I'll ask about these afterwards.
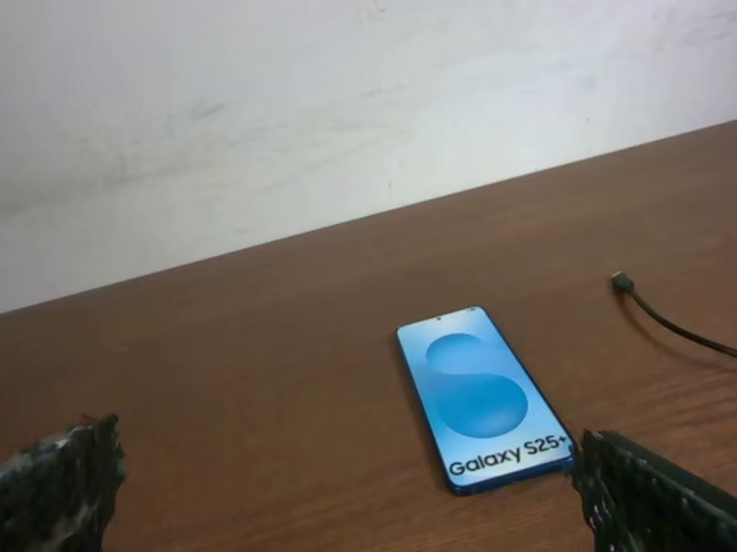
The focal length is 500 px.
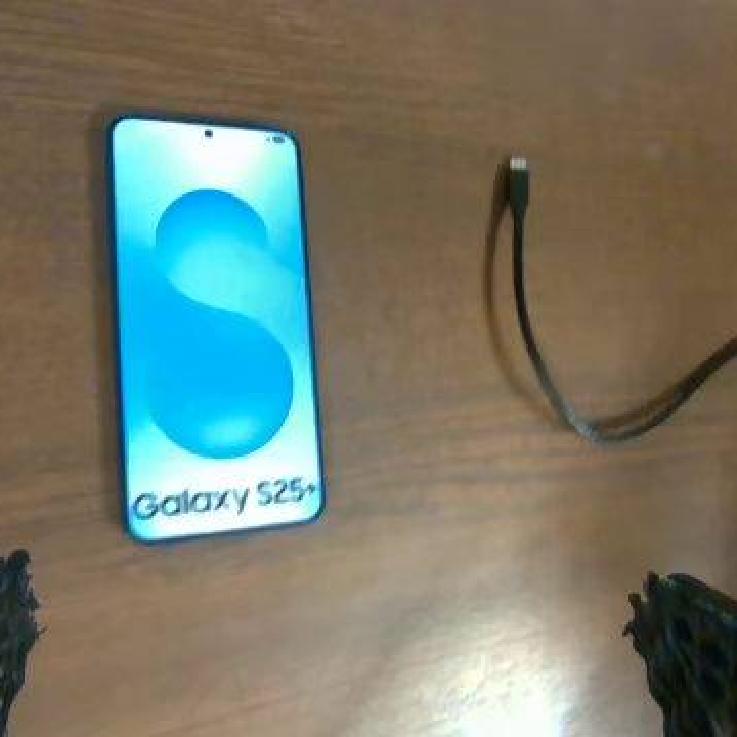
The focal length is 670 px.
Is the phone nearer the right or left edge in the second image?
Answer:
Left
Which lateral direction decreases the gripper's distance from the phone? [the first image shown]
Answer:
Right
